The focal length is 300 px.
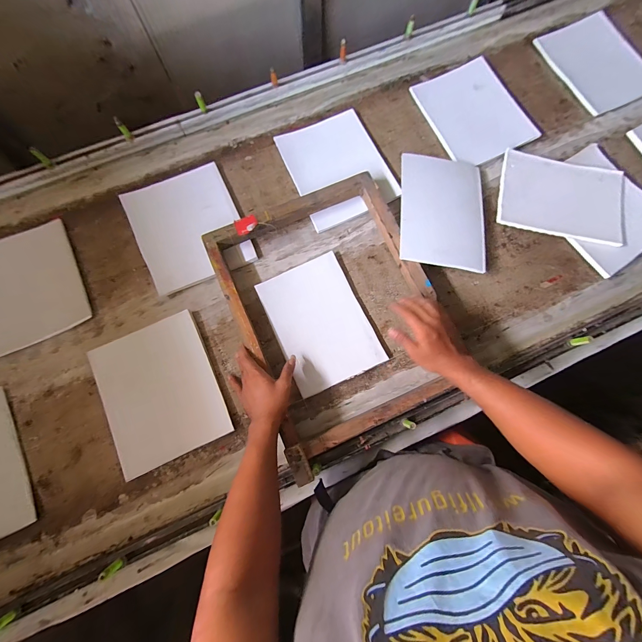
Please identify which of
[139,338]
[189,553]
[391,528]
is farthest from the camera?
[139,338]

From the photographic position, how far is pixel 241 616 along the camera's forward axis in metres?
0.320

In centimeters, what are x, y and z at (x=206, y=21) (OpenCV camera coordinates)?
(-32.8, -86.2, 85.8)

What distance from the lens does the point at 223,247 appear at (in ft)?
2.167

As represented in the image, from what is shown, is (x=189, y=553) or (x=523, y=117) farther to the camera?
(x=523, y=117)

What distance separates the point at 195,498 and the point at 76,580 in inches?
9.20

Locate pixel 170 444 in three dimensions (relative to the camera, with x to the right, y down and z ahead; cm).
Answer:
(-29.2, 24.1, 58.1)

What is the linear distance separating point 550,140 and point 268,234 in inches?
28.16

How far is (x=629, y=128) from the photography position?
713 millimetres

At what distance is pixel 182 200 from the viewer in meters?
0.669

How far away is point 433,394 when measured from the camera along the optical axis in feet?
1.880

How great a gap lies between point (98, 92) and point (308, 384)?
42.01 inches

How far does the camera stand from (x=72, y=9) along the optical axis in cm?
72.4

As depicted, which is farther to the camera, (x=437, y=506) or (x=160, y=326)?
(x=160, y=326)

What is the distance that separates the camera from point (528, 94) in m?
0.746

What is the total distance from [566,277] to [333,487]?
0.667m

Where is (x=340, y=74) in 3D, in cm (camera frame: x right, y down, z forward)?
(4.9, -61.1, 74.0)

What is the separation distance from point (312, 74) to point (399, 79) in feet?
0.748

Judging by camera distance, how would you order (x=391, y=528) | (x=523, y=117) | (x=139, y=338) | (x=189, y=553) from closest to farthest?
(x=391, y=528) < (x=189, y=553) < (x=139, y=338) < (x=523, y=117)

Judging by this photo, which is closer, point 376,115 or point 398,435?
point 398,435

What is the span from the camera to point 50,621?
52.2 centimetres

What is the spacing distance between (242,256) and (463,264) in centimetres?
48.1

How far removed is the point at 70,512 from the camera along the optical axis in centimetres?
56.3
